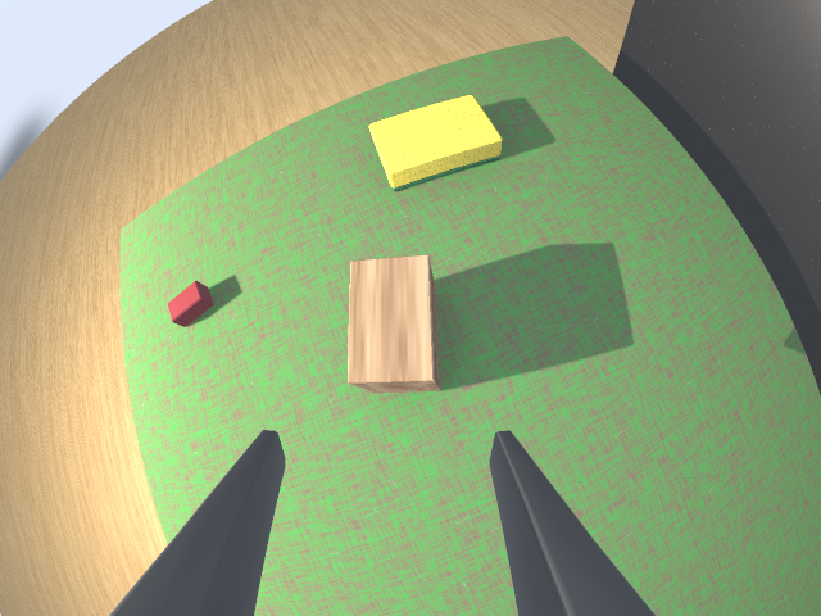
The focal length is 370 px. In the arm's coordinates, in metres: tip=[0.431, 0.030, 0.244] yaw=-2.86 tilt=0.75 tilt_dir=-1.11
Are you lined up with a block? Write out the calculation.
Block: pixel (393, 325)
Where the gripper would land if lowered straight down: (426, 435)
Offset right in the image ~ -0.012 m
Offset up in the image ~ 0.066 m
Image right, in the arm's axes = (cos(yaw), sin(yaw)) = (cos(-2.86), sin(-2.86)) = (-0.961, -0.278)
Image up, in the arm's axes = (-sin(yaw), cos(yaw)) = (0.278, -0.961)
Move = offset right * image right + offset up * image up = -0.012 * (-0.961, -0.278) + 0.066 * (0.278, -0.961) = (0.030, -0.060) m
Target = tip + move = (0.431, 0.030) + (0.030, -0.060) = (0.461, -0.030) m
Distance to move = sqrt(0.030**2 + (-0.060)**2) = 0.067 m
Lined up (within 0.02 m)? 0.067 >= 0.02, so no
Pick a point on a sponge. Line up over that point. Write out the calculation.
Sponge: pixel (435, 141)
Where the gripper would land if lowered straight down: (426, 435)
Offset right in the image ~ 0.017 m
Offset up in the image ~ 0.246 m
Image right, in the arm's axes = (cos(yaw), sin(yaw)) = (cos(-2.86), sin(-2.86)) = (-0.961, -0.278)
Image up, in the arm's axes = (-sin(yaw), cos(yaw)) = (0.278, -0.961)
Move = offset right * image right + offset up * image up = 0.017 * (-0.961, -0.278) + 0.246 * (0.278, -0.961) = (0.052, -0.241) m
Target = tip + move = (0.431, 0.030) + (0.052, -0.241) = (0.483, -0.211) m
Distance to move = sqrt(0.052**2 + (-0.241)**2) = 0.247 m
Lined up before the move (within 0.02 m)? 0.247 >= 0.02, so no
